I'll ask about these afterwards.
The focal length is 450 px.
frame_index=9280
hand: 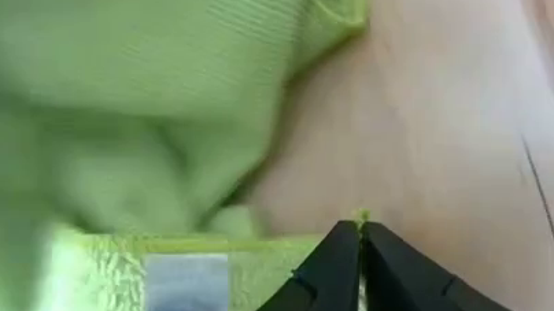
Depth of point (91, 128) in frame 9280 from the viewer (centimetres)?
13.6
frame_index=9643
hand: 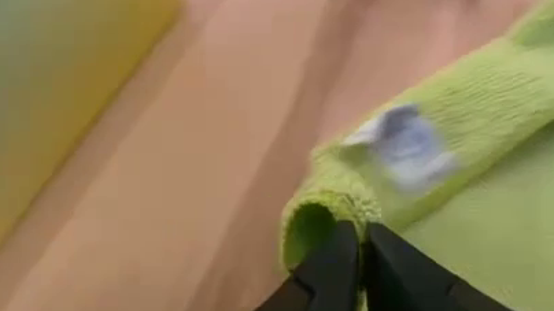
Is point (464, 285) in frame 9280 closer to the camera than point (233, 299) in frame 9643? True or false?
True
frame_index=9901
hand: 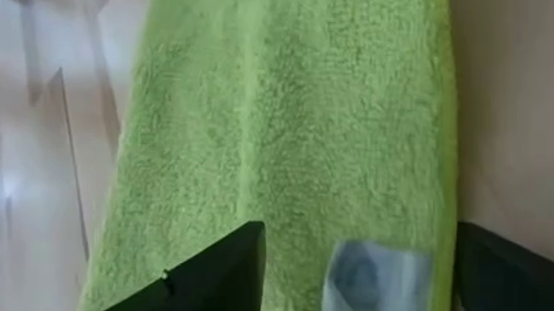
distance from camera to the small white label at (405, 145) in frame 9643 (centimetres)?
13.6
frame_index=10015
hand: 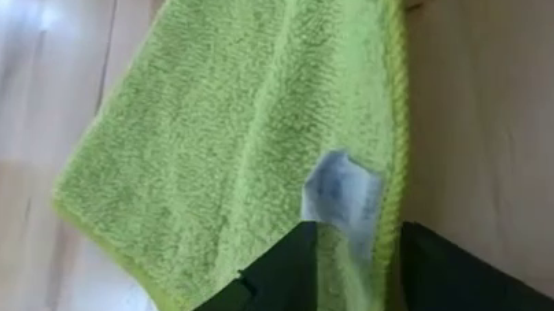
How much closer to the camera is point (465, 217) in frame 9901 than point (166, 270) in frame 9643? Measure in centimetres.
2.2
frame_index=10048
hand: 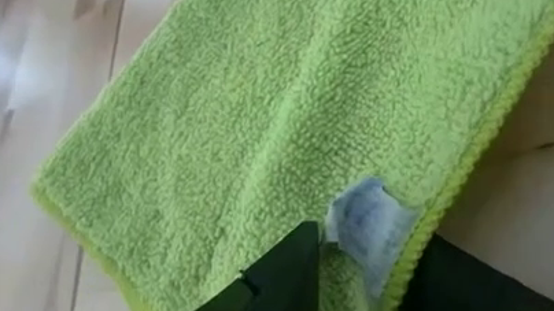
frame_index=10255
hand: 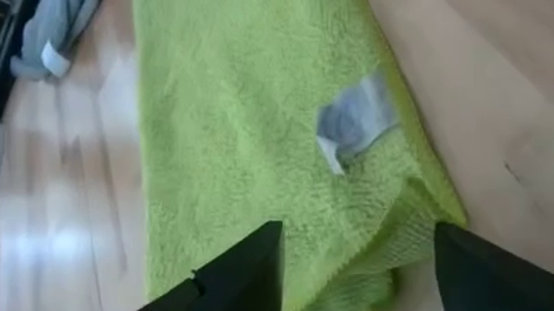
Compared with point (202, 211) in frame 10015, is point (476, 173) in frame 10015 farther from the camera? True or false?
False
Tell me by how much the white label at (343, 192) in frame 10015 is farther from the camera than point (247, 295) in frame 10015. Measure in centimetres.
4.6
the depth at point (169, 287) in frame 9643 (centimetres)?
13.0
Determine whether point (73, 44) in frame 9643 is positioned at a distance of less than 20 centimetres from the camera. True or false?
True
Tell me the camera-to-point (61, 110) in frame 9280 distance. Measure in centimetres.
13.2
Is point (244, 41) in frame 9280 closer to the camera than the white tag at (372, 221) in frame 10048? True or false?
False
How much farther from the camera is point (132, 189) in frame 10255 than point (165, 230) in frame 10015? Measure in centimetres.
12.6
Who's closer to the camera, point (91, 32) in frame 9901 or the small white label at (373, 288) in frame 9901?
small white label at (373, 288) in frame 9901
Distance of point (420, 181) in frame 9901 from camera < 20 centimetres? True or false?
True
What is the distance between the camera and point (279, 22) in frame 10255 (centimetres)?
19.0
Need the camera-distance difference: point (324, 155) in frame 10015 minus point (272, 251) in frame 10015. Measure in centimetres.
3.6
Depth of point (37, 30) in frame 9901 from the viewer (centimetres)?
32.7
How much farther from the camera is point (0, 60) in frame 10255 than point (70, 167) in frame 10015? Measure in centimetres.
42.9
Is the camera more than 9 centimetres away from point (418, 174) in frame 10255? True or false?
True
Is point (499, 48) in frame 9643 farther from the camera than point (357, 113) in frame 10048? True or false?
True
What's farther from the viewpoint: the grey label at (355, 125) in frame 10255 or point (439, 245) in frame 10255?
grey label at (355, 125) in frame 10255
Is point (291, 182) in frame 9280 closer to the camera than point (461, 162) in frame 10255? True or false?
False
